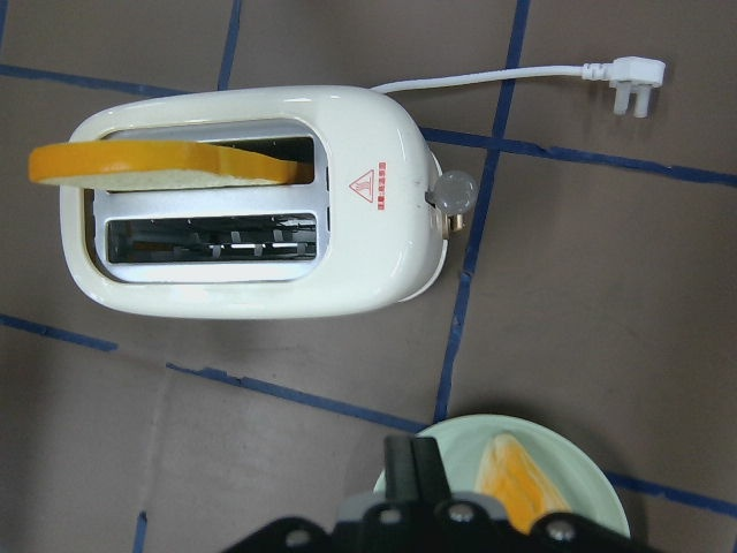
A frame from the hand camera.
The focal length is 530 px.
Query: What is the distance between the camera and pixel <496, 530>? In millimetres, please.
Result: 110 millimetres
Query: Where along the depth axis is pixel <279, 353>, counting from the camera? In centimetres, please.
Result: 46.5 centimetres
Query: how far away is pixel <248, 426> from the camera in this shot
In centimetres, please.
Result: 47.1 centimetres
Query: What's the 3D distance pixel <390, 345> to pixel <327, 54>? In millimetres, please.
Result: 251 millimetres
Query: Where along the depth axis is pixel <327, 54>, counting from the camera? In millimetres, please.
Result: 452 millimetres
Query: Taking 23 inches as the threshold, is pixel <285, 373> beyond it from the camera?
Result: no
